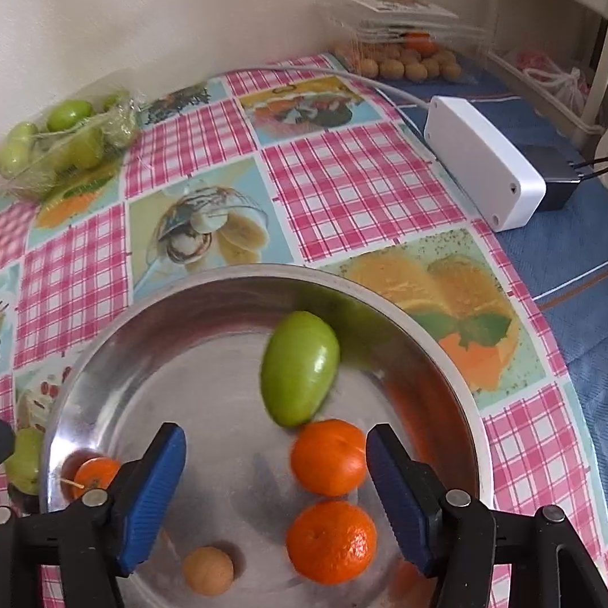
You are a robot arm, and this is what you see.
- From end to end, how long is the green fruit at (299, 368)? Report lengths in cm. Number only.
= 5.4
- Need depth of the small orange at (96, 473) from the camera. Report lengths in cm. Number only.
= 16.1
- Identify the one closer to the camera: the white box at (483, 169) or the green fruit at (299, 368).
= green fruit
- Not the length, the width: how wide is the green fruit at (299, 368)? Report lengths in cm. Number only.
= 3.6
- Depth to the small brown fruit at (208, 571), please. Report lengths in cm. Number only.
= 14.0
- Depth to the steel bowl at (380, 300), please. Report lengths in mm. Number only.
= 166
